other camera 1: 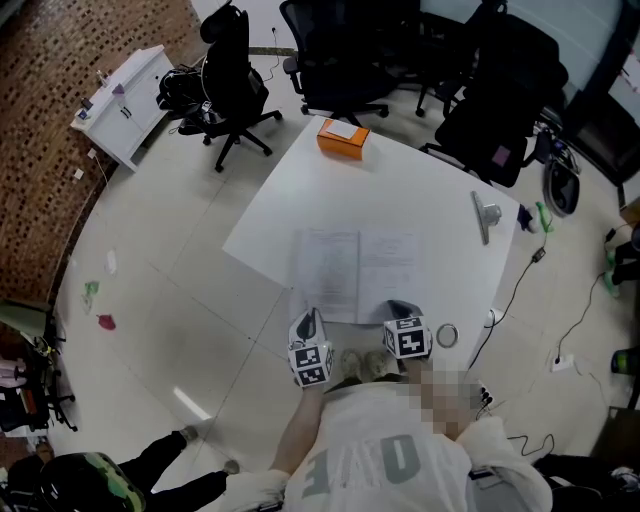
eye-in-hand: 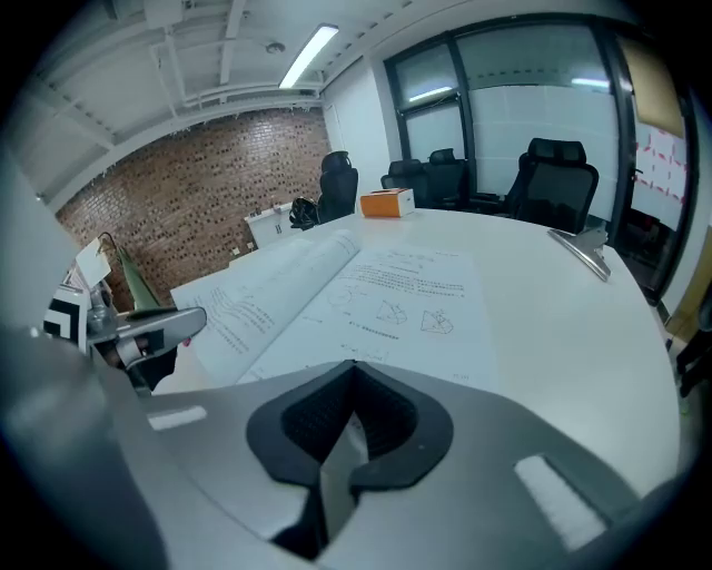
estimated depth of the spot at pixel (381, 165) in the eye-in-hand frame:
201.9 cm
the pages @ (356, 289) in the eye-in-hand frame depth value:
18.9 cm
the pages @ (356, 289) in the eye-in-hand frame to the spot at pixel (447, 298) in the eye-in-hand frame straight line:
9.7 cm
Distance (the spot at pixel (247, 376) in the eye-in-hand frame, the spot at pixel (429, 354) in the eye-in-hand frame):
14.8 cm
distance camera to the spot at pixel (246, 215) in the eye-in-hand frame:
215.5 cm
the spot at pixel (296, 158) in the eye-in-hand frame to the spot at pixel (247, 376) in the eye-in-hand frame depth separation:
219.4 cm
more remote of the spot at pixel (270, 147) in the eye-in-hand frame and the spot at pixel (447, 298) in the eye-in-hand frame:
the spot at pixel (270, 147) in the eye-in-hand frame
